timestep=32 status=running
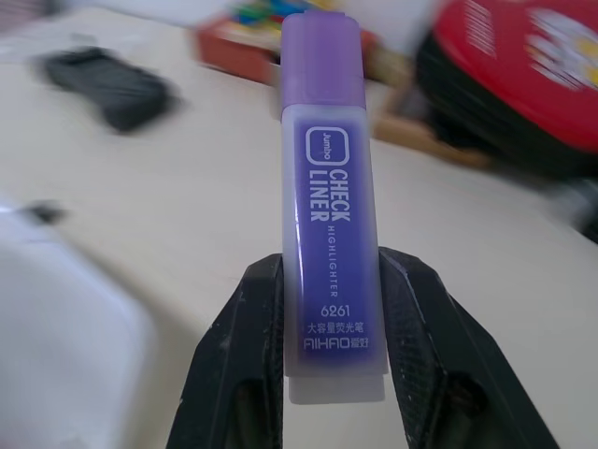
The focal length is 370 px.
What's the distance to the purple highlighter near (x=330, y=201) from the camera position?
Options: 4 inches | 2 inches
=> 4 inches
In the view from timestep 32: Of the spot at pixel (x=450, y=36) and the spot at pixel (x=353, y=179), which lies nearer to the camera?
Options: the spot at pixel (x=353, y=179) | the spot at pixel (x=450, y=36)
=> the spot at pixel (x=353, y=179)
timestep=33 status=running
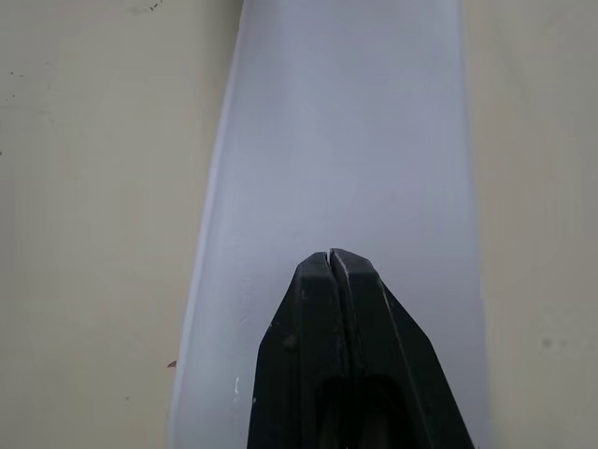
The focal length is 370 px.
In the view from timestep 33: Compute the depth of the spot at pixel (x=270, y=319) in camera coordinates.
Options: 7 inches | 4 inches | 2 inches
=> 4 inches
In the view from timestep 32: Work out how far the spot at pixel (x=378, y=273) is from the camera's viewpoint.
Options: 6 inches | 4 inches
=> 4 inches
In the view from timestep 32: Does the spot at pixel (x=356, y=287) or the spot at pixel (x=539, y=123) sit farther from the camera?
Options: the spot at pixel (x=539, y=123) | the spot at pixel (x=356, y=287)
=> the spot at pixel (x=539, y=123)
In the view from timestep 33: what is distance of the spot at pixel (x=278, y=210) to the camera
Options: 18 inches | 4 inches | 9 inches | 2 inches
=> 4 inches
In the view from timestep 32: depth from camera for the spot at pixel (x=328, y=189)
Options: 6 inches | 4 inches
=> 4 inches
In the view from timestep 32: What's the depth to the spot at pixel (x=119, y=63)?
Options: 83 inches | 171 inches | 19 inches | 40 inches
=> 19 inches
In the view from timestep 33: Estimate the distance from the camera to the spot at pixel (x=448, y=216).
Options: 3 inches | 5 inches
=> 5 inches
